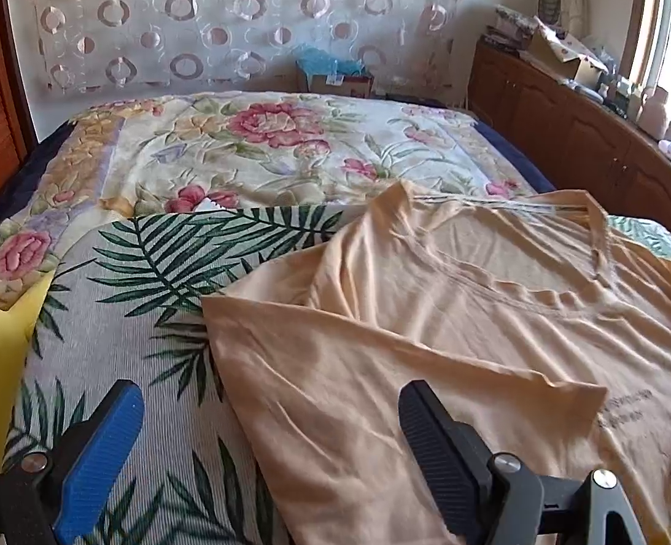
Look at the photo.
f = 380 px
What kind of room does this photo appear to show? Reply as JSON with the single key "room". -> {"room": "bedroom"}
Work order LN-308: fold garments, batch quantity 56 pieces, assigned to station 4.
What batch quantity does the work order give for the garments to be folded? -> The batch quantity is 56 pieces.
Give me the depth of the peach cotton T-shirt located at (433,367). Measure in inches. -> 6.5 inches
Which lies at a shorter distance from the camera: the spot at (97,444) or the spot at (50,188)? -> the spot at (97,444)
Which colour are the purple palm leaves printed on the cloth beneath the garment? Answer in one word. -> Green
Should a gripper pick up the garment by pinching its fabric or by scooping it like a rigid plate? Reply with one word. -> Pinching
